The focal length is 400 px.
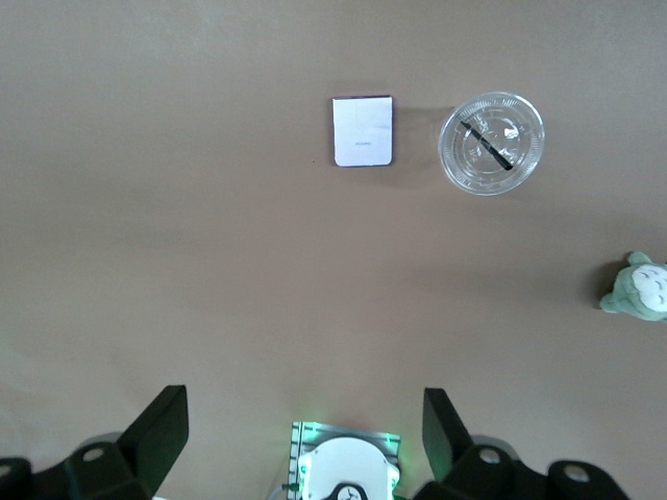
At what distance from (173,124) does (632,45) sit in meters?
0.576

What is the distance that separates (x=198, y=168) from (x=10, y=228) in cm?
33.1

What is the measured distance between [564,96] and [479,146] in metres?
0.196

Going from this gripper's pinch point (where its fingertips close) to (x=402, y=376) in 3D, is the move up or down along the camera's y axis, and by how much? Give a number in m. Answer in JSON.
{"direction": "down", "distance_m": 0.148}

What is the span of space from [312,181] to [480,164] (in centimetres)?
24.0

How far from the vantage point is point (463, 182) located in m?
0.403

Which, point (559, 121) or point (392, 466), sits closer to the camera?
point (559, 121)

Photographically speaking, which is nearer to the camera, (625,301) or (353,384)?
(625,301)

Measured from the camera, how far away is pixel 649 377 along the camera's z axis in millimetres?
630

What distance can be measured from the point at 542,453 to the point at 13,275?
95.2 cm

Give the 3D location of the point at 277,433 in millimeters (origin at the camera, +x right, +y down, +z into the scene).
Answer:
(-108, 337, 741)

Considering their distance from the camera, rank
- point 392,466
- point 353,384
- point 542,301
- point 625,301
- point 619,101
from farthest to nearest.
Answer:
1. point 392,466
2. point 353,384
3. point 542,301
4. point 625,301
5. point 619,101

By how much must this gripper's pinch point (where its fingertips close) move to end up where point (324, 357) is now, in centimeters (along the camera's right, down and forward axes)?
(-0.8, 11.6, 50.4)

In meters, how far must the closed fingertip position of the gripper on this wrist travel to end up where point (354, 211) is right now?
0.425

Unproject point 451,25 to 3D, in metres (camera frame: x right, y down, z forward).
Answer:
(0.137, -0.269, 0.475)

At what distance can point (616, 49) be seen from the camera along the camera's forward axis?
1.542 feet

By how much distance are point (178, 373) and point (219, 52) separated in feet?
1.720

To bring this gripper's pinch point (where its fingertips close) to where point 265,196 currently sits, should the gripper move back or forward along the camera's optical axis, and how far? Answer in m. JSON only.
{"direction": "forward", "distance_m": 0.409}

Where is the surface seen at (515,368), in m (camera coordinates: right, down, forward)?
(0.288, 0.188, 0.644)

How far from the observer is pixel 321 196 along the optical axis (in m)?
0.567

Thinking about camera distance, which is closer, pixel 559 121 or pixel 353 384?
pixel 559 121

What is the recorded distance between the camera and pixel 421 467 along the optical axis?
29.22 inches

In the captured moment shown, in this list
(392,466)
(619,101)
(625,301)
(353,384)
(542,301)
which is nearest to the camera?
(619,101)

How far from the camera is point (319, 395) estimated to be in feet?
2.294

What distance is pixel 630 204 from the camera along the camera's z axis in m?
0.534

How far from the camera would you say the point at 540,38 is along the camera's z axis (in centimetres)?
47.2

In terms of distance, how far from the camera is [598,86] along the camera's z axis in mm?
486
